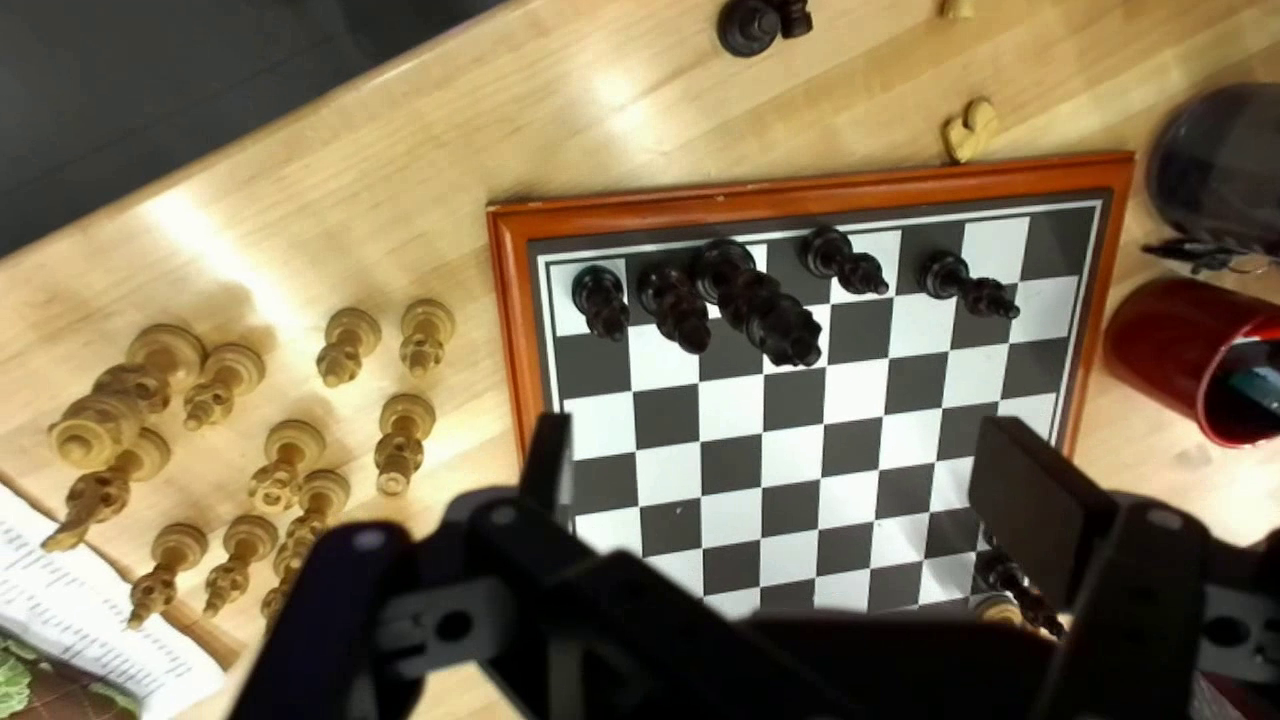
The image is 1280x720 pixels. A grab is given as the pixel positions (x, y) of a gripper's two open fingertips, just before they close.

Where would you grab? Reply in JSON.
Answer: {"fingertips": [[933, 335], [1016, 246]]}

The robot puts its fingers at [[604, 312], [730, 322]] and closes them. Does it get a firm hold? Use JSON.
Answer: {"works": false, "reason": "blocked"}

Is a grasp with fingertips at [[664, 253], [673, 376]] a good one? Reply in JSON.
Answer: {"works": true}

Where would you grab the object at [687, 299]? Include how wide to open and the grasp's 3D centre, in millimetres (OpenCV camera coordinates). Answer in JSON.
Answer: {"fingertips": [[654, 262], [685, 373]], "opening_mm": 59, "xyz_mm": [14, -19, 351]}

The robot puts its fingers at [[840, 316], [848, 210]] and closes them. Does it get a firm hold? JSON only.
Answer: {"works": true}

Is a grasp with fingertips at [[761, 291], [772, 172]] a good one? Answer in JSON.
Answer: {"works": false, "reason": "misses"}

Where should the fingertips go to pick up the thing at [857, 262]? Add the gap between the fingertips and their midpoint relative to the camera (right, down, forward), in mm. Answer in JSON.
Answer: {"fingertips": [[842, 312], [848, 215]], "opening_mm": 51, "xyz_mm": [107, -50, 382]}

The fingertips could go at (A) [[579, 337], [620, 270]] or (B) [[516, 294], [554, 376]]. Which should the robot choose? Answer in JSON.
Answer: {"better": "A", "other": "misses"}

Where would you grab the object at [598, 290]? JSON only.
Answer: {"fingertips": [[581, 353], [627, 256]]}

